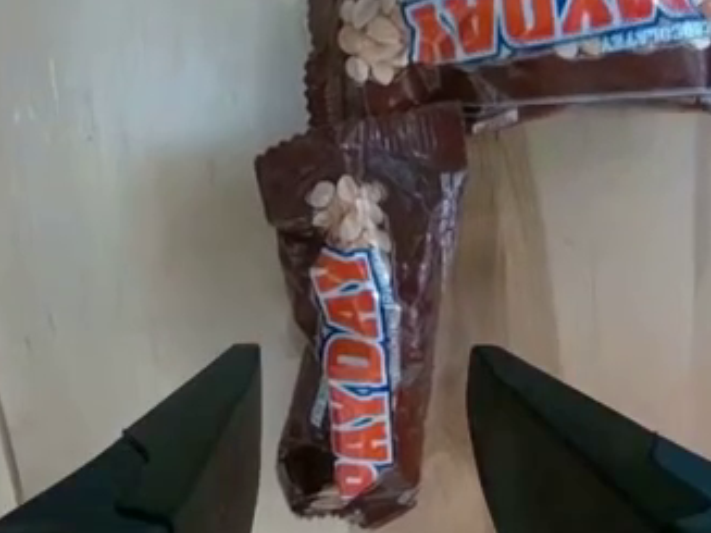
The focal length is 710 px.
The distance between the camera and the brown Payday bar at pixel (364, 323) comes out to 13.7 cm.
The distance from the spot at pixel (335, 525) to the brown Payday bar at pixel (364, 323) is 7.4 cm.
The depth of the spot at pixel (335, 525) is 18.4 cm.
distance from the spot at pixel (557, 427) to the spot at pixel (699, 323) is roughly 10.9 cm
